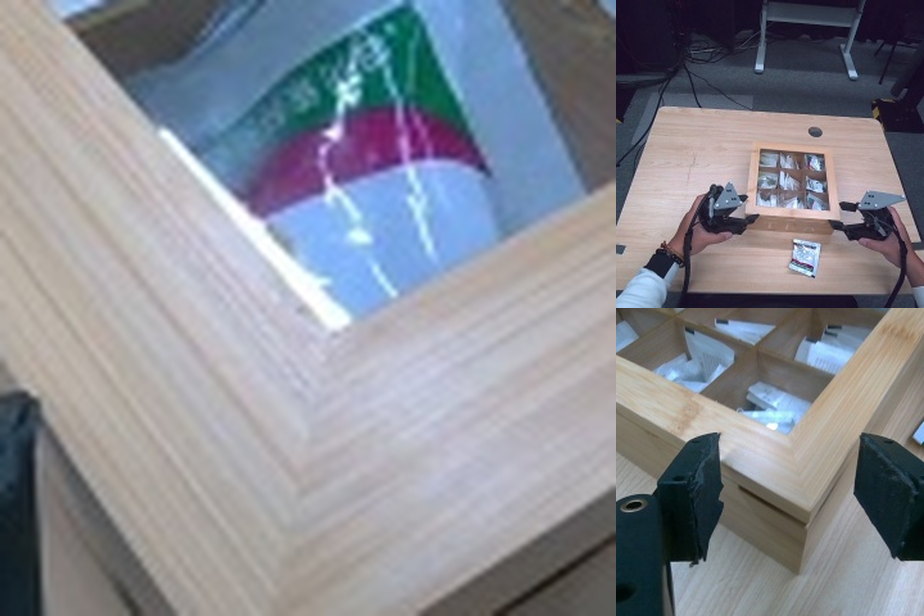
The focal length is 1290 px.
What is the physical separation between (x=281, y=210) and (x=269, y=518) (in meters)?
0.065

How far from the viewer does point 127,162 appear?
0.331 feet

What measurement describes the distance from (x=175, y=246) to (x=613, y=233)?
0.036m

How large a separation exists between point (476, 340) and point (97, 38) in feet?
0.203

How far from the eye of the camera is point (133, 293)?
9.4 cm

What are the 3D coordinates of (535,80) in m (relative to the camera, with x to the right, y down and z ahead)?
(0.028, -0.028, 0.160)

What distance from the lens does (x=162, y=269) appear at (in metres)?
0.095

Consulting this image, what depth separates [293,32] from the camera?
154 millimetres

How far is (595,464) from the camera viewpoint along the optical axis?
0.294ft

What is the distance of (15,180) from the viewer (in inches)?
3.92

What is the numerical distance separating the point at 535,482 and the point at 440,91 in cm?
7.6

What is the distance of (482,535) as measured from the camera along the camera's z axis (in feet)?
0.314

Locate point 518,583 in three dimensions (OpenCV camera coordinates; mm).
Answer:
(15, 20, 93)

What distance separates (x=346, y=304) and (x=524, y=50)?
0.125ft

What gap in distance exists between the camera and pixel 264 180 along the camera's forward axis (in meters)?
0.156

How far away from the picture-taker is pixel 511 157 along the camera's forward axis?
0.529 ft

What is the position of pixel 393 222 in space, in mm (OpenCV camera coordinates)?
(10, -10, 157)

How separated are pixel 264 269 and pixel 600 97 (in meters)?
0.069
